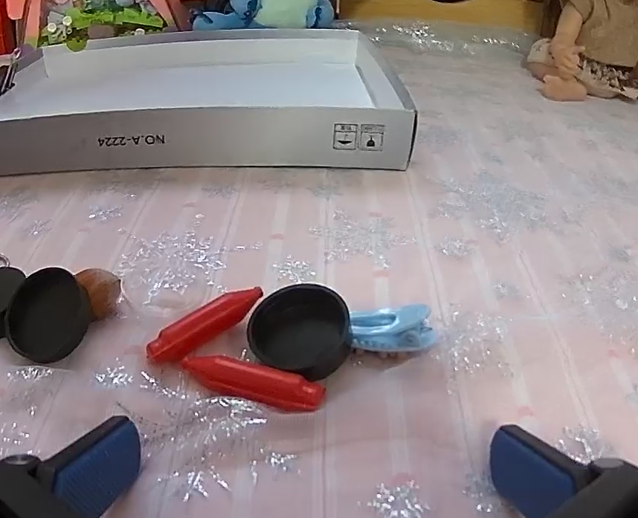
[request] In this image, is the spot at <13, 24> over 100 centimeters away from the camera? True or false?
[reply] false
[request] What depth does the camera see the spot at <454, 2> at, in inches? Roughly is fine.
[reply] around 22 inches
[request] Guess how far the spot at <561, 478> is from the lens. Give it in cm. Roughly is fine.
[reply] around 10 centimeters
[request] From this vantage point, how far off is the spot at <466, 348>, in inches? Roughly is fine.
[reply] around 7 inches
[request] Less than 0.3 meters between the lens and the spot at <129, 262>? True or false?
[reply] true
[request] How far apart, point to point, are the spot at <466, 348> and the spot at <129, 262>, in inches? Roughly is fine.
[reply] around 5 inches
